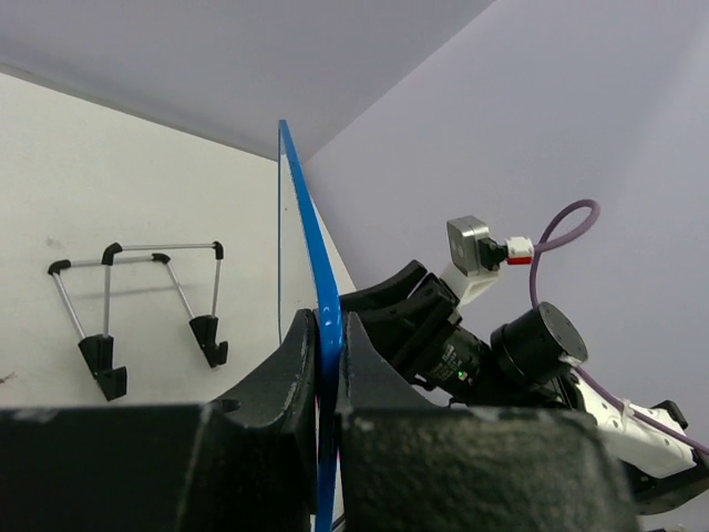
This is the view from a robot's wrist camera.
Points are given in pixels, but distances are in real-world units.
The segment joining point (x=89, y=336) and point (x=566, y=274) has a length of 79.4 cm.
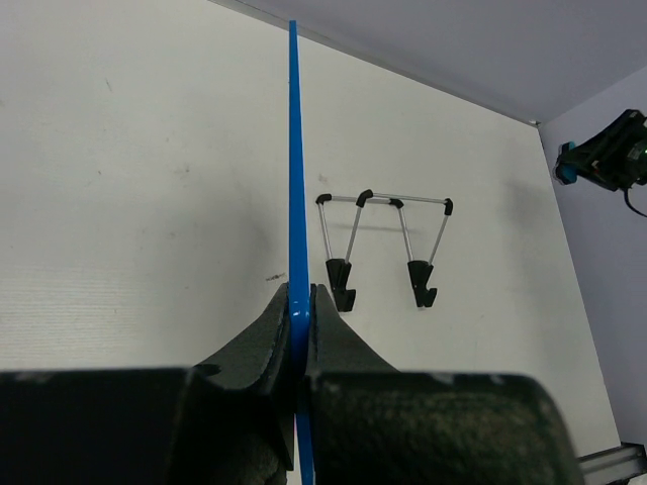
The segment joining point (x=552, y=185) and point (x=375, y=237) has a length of 56.8 cm.
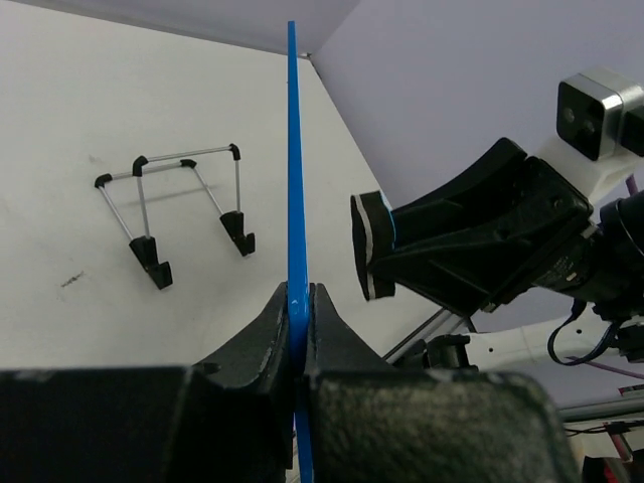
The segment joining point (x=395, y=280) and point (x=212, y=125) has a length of 54.7 cm.
